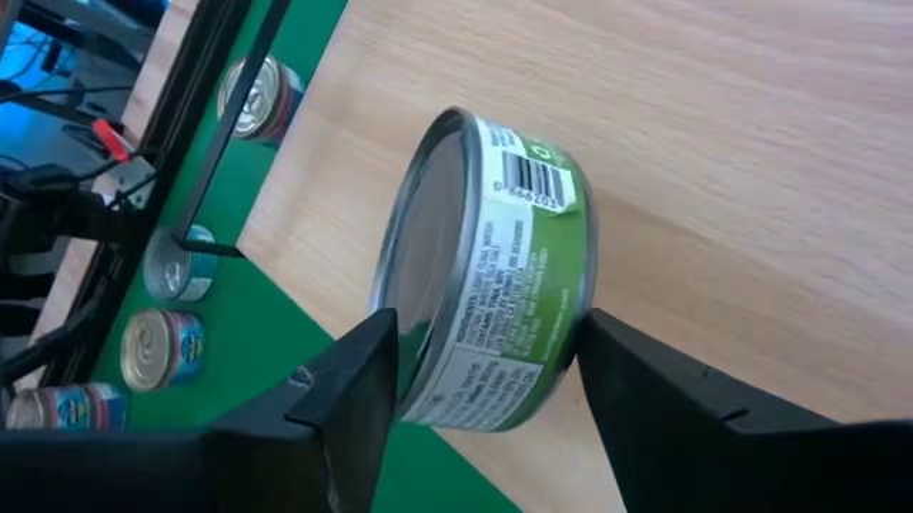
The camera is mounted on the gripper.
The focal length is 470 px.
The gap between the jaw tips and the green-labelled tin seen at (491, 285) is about 20 mm.
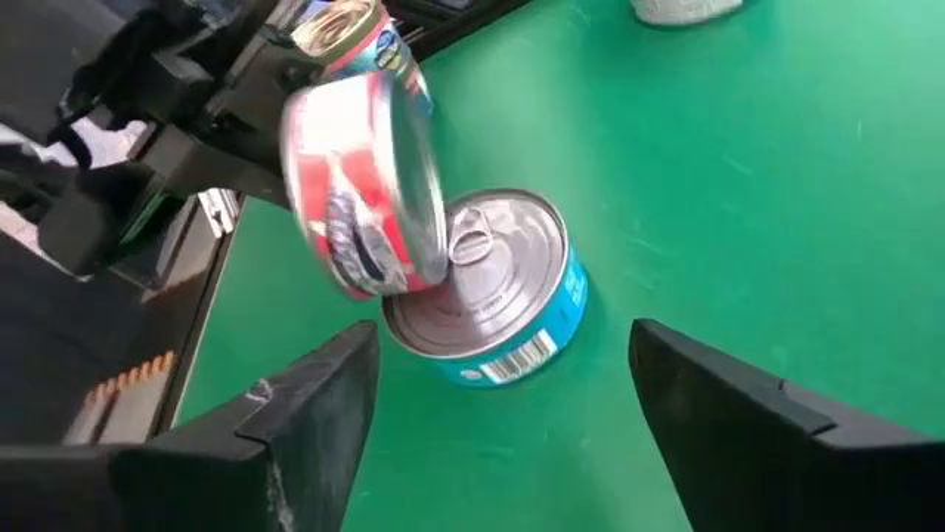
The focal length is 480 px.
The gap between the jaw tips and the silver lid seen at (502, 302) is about 72 mm.
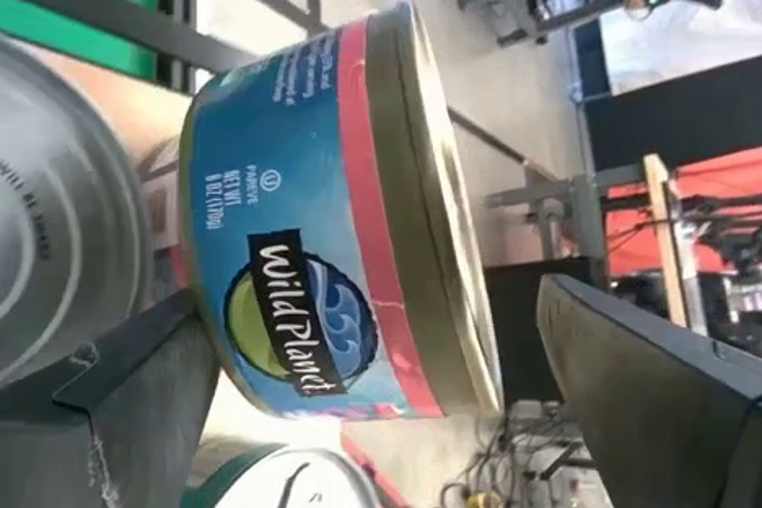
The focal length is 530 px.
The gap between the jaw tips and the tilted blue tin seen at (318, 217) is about 34 mm.
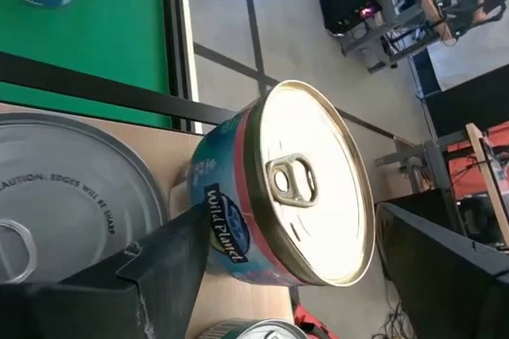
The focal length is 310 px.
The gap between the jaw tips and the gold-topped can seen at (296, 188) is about 16 mm.
